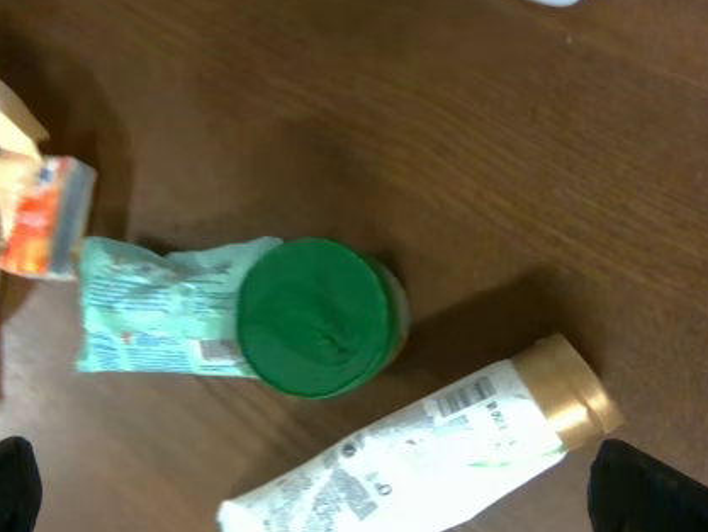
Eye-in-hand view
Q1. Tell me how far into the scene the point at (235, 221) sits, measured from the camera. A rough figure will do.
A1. approximately 33 cm

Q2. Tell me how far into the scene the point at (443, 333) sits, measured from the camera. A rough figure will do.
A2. approximately 30 cm

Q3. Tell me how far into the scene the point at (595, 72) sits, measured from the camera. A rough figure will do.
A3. approximately 30 cm

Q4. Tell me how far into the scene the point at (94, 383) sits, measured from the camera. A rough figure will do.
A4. approximately 34 cm

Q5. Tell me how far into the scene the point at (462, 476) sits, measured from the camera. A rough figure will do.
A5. approximately 25 cm

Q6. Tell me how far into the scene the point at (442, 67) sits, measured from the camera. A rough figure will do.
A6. approximately 31 cm

